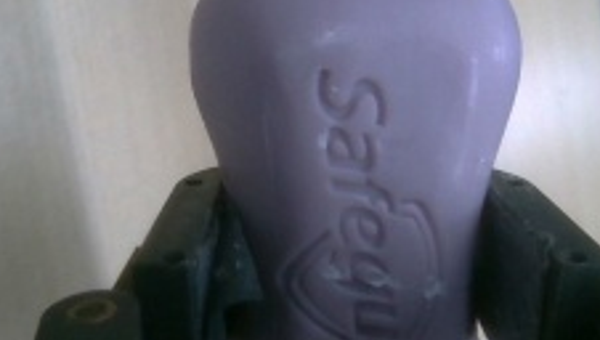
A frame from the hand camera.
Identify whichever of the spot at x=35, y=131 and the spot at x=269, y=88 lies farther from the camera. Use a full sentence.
Of the two, the spot at x=35, y=131 and the spot at x=269, y=88, the farther is the spot at x=35, y=131.

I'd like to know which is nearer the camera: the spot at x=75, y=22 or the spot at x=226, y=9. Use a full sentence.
Between the spot at x=226, y=9 and the spot at x=75, y=22, the nearer to the camera turns out to be the spot at x=226, y=9.

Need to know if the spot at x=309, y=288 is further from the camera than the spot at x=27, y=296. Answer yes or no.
no

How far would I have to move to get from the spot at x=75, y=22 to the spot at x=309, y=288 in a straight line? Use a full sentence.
distance from the spot at x=75, y=22 to the spot at x=309, y=288 is roughly 11.3 cm

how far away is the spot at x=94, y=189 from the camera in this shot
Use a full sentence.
In camera coordinates, the spot at x=94, y=189 has a depth of 15.4 cm.

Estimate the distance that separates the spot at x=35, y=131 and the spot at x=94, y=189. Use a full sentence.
Going straight from the spot at x=35, y=131 to the spot at x=94, y=189 covers 2.1 cm.

